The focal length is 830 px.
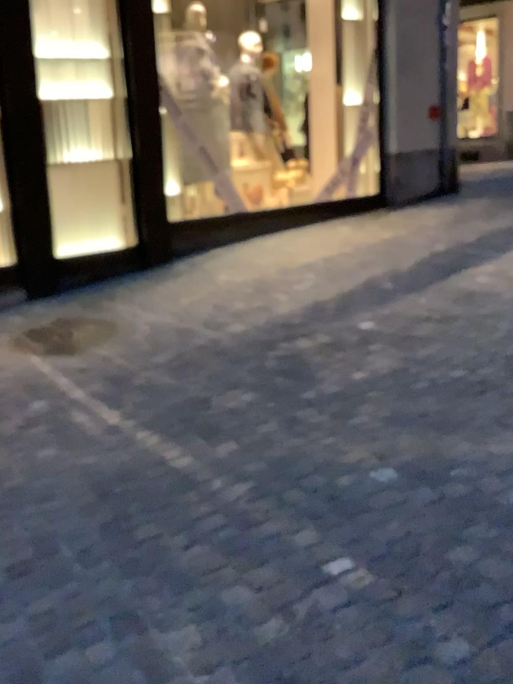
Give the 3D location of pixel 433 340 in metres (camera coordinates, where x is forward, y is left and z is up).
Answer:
(4.24, -0.88, 0.01)

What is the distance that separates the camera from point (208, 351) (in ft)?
15.0

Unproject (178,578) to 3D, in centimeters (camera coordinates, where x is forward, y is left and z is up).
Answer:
(245, 23, -69)

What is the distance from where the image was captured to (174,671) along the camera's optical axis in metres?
2.05

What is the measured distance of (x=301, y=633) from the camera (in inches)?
84.2

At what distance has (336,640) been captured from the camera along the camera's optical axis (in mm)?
2093

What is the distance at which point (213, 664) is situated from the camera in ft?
6.77

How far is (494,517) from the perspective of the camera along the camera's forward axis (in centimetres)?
254

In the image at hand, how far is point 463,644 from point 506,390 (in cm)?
162

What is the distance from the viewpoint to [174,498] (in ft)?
9.72

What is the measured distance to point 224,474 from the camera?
3.09 meters

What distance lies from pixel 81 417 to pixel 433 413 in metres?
1.60

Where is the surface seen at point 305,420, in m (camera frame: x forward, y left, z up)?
(3.47, -0.20, -0.32)

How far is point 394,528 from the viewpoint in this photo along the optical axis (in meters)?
2.55
